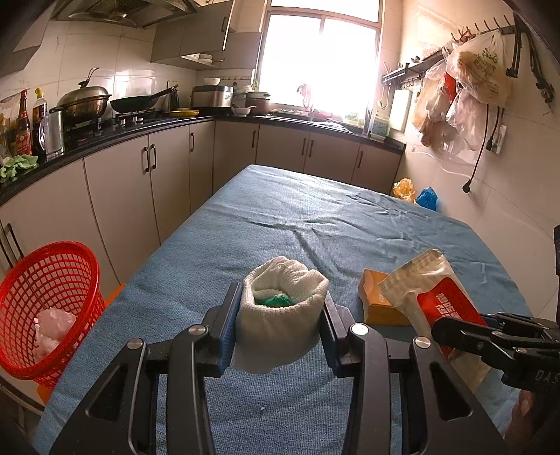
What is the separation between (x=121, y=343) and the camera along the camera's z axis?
0.394ft

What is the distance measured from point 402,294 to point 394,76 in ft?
6.014

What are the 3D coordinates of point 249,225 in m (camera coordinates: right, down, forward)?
(-0.041, -0.011, 0.298)

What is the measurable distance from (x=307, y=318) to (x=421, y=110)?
4.278 feet

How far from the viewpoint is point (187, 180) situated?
130.6 centimetres

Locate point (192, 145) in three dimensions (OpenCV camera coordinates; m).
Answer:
(-0.559, -0.566, 1.236)

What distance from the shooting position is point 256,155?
153.4 centimetres

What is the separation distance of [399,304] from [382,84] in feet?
6.785

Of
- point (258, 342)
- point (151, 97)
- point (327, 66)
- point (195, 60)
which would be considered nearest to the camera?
point (258, 342)

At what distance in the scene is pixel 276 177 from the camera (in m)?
0.484

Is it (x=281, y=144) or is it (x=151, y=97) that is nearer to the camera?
(x=151, y=97)

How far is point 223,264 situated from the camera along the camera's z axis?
0.226m

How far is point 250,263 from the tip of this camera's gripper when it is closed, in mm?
107

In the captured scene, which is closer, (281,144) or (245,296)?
(245,296)

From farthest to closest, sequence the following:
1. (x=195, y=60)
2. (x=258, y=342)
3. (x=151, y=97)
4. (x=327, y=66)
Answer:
1. (x=327, y=66)
2. (x=195, y=60)
3. (x=151, y=97)
4. (x=258, y=342)

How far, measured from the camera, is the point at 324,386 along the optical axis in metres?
0.128

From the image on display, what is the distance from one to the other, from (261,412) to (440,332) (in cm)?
13.0

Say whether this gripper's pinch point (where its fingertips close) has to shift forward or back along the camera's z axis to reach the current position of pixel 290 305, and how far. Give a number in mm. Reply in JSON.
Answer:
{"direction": "back", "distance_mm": 29}

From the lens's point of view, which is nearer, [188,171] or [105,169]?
[105,169]

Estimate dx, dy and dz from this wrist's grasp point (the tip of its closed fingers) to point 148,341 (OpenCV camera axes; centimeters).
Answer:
(-10.2, 5.0, 0.0)

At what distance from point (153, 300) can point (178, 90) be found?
2.105m

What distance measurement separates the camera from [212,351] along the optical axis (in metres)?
0.070

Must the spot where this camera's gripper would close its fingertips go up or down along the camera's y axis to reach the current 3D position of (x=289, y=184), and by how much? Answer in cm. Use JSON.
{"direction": "up", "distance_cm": 13.8}

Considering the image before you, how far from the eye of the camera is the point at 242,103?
1650 mm

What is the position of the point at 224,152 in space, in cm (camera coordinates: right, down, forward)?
(-42.2, -62.3, 155.5)

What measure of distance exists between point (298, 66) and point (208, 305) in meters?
2.190

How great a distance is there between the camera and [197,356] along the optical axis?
0.066 meters
